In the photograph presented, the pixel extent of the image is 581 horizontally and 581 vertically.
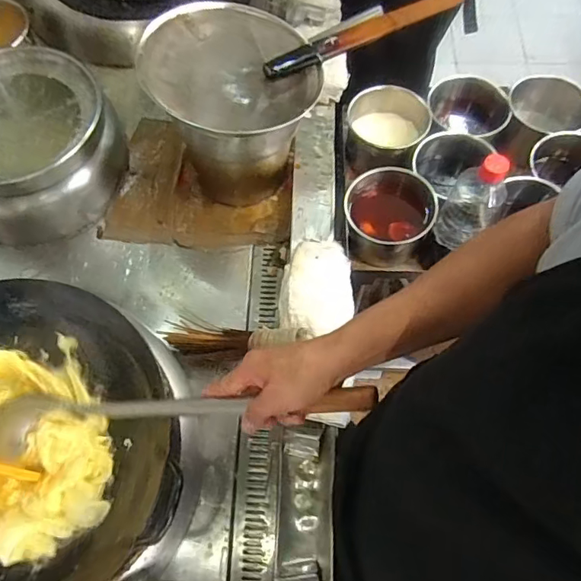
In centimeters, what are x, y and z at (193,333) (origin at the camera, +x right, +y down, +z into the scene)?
(-17.2, 7.8, 88.0)

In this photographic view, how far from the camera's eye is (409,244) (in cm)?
93.9

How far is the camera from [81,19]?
1172 mm

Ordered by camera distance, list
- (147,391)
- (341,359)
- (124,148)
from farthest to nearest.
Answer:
(124,148) → (147,391) → (341,359)

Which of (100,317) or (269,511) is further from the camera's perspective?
(269,511)

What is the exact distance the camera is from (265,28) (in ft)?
3.055

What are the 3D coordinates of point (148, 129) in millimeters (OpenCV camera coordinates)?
(-314, -349, 1111)

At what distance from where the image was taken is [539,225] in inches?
19.98

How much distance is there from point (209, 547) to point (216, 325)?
1.236 ft

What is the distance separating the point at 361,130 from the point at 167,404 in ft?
2.398

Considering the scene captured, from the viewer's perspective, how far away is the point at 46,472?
640 mm

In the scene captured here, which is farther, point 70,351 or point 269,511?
point 269,511

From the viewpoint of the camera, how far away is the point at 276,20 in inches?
36.45

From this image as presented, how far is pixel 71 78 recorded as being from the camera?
1.005 meters

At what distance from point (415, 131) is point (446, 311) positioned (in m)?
0.686

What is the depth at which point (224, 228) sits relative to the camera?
102.0 cm

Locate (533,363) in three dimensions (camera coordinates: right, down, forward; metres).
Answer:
(0.137, 0.042, 0.294)

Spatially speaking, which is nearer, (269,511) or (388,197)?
(269,511)

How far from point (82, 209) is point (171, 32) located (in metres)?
0.374

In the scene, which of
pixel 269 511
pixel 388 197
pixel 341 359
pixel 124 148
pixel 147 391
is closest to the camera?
pixel 341 359

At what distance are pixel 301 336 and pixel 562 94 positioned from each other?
0.787 meters

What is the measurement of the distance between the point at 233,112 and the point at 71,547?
698 mm

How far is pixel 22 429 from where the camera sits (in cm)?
65.6
